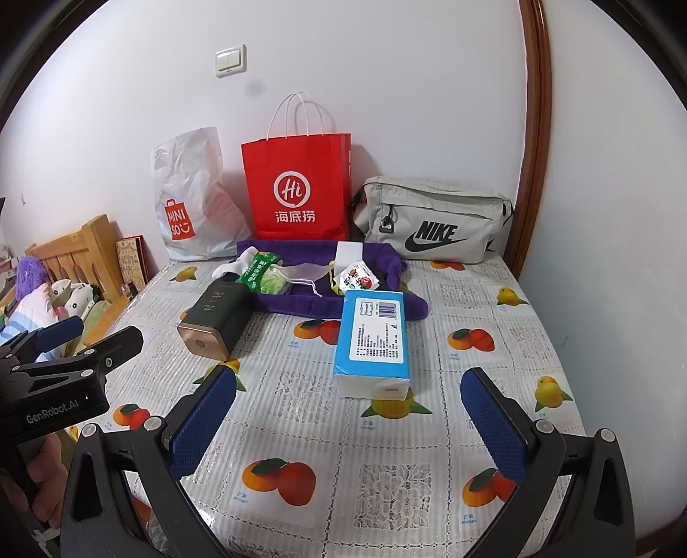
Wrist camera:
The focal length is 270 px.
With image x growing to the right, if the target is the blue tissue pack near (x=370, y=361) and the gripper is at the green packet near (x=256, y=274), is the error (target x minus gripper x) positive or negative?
positive
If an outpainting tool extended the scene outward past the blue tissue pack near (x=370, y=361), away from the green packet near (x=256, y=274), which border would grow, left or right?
right
